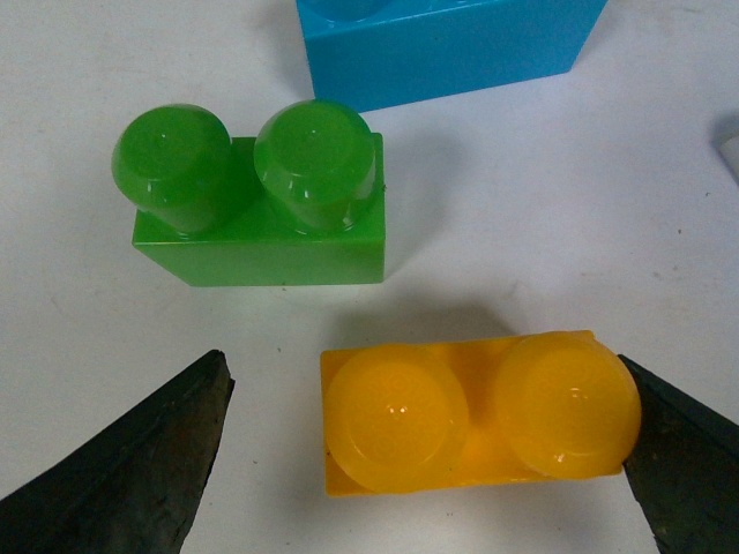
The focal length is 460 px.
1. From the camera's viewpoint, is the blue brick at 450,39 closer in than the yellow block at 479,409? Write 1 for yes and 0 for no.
0
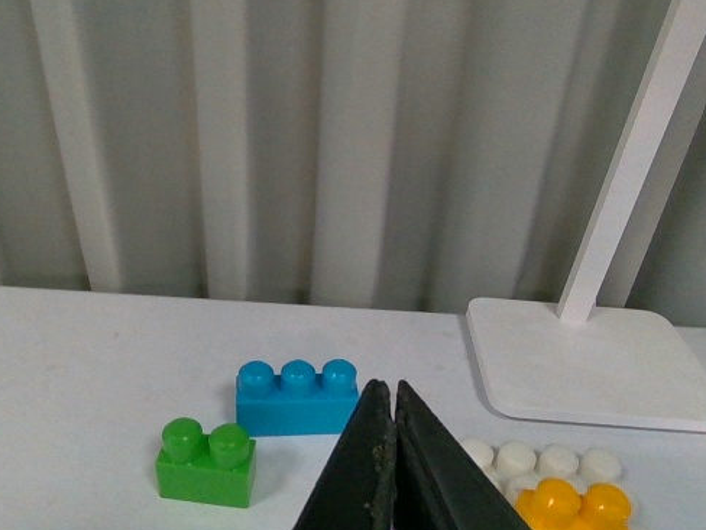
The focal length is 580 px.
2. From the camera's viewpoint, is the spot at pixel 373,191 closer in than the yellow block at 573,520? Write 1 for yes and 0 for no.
0
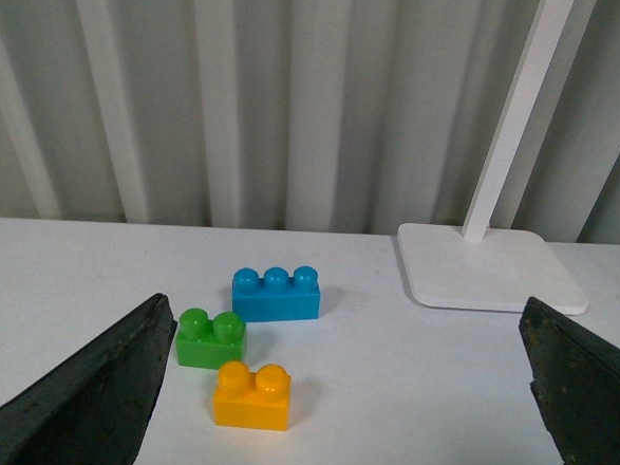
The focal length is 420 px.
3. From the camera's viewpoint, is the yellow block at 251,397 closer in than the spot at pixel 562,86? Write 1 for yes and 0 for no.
1
